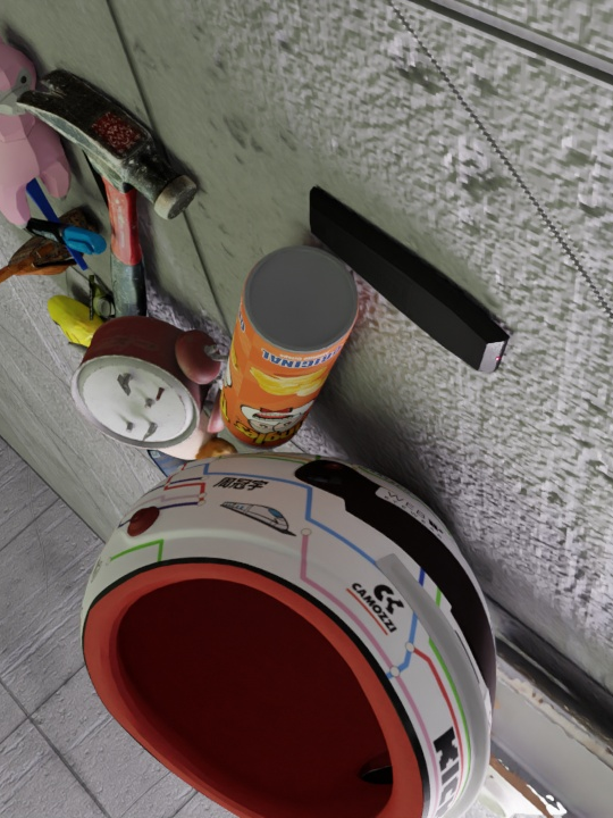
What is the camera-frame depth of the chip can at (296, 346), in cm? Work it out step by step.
Edges: (329, 253), (235, 440)
True span across the line of sight ≈ 13.1 cm
Apparent span = √((329 − 235)² + (440 − 253)²) = 209 px
Focal length ≈ 1040 px
Distance = focal length × true span / apparent span = 1040 × 13.1 / 209 = 65.2 cm
